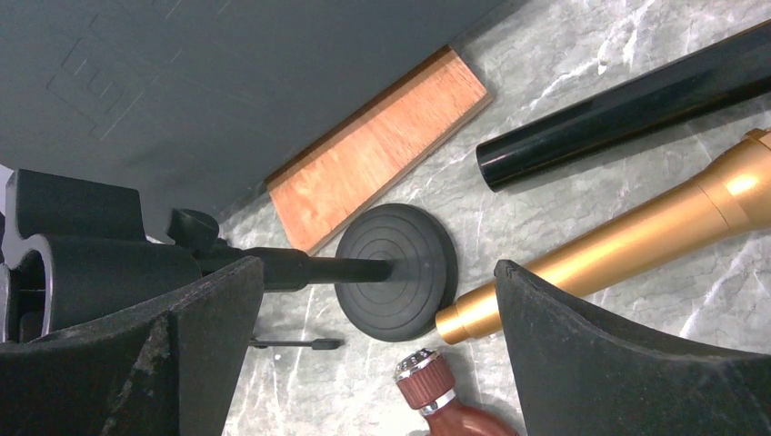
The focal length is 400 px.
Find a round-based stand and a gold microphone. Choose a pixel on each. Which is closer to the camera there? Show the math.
Round-based stand: pixel (397, 235), depth ≈ 30.7 cm
Gold microphone: pixel (715, 208), depth ≈ 19.0 cm
Compare the depths: 19.0 < 30.7
Closer to the camera: gold microphone
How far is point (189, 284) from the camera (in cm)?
11.2
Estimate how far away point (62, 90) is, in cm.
29.7
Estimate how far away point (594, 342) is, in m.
0.075
